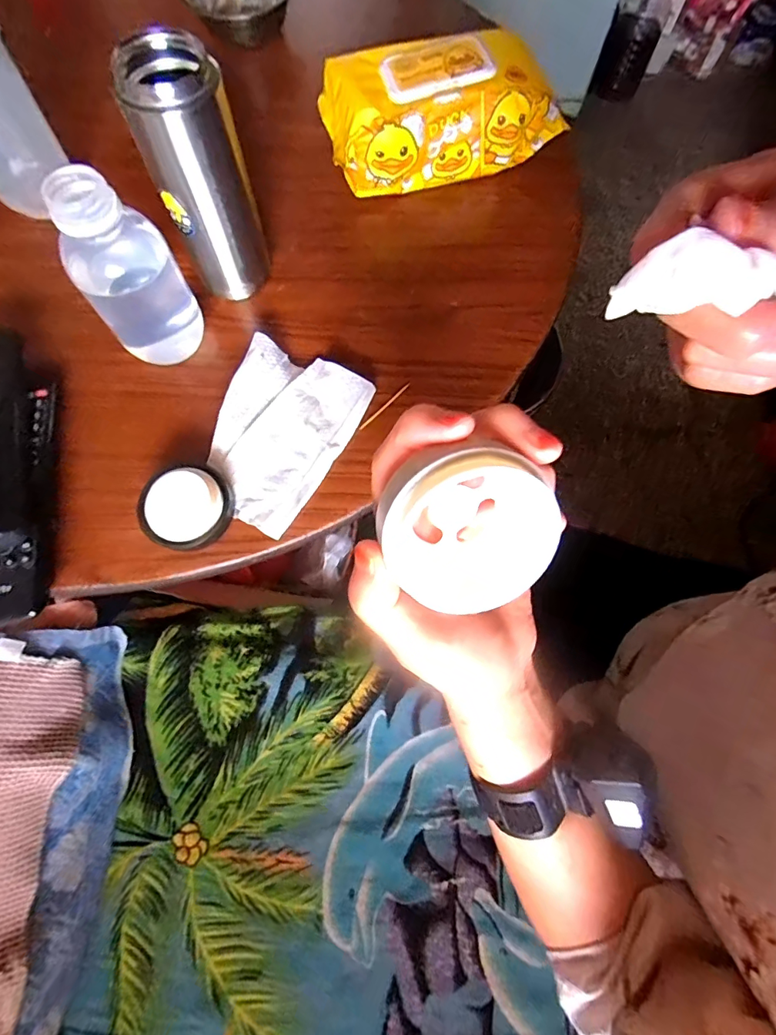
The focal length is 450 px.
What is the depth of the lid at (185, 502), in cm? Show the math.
Endpoints: (137, 507), (233, 507)
Actual size ≈ 6.9 cm
Apparent size = 233 − 137 = 96 px
Depth = focal length × actual size / apparent size = 450 × 6.9 / 96 = 32.3 cm
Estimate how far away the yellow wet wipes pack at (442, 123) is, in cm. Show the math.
Endpoints: (328, 137), (551, 88)
Actual size ≈ 22.2 cm
Apparent size = √((551 − 328)² + (137 − 88)²) = 228 px
Depth = focal length × actual size / apparent size = 450 × 22.2 / 228 = 43.8 cm
